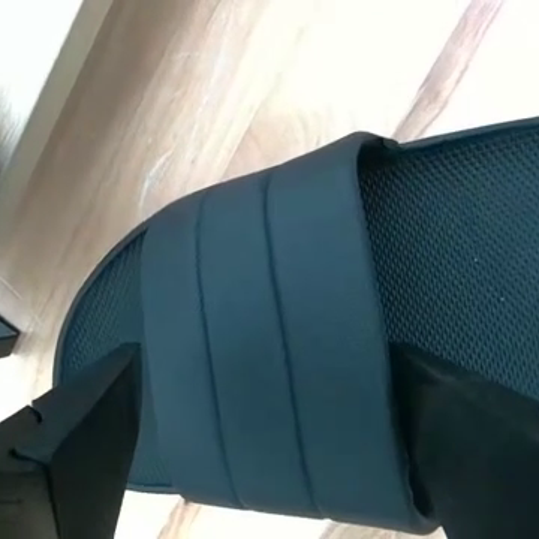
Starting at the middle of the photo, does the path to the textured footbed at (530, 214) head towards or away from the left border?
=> Away from
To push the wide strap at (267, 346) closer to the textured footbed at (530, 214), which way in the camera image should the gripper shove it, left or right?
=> Right
